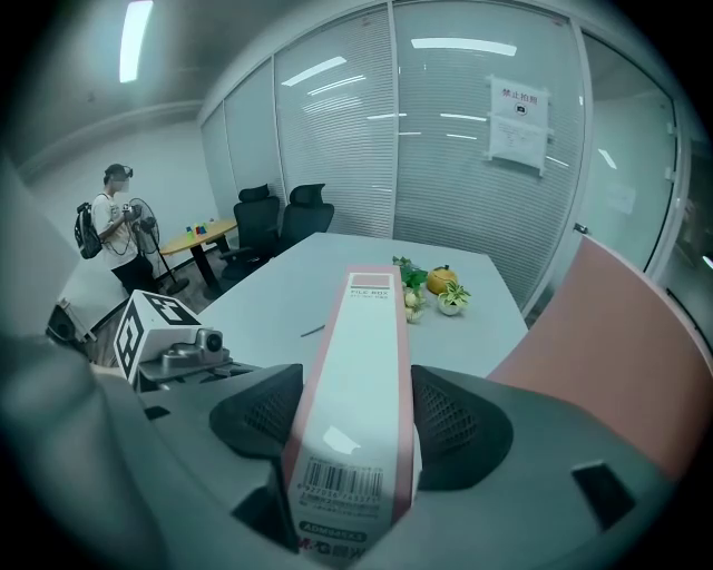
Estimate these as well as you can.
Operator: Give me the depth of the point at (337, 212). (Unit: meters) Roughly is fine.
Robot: I'd say 1.33 meters.
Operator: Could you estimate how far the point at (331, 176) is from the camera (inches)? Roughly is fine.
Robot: 46 inches or so.
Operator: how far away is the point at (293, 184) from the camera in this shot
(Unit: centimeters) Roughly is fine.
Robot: Somewhere near 139 centimeters.
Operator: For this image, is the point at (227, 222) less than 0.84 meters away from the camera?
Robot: Nope.
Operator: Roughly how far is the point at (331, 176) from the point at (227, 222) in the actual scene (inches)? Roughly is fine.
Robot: 56 inches
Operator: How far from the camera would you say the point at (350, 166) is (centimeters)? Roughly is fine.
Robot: About 106 centimeters.
